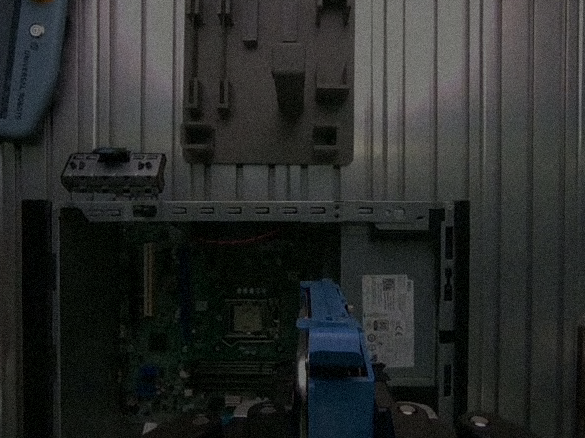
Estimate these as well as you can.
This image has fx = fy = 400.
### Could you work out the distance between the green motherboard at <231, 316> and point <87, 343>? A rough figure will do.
0.15 metres.

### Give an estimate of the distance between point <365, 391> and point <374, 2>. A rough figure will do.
0.49 metres.

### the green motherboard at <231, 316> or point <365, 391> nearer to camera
Point <365, 391>.

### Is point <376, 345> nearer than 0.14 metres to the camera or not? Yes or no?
No.

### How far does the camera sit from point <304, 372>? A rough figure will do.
0.13 metres.

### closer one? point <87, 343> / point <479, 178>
Point <87, 343>.

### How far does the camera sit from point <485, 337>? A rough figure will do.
0.47 metres.

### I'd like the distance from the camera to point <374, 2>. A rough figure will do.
0.49 metres.

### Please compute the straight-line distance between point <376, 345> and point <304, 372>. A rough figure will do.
0.21 metres.

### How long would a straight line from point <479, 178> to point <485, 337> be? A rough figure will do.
0.20 metres.

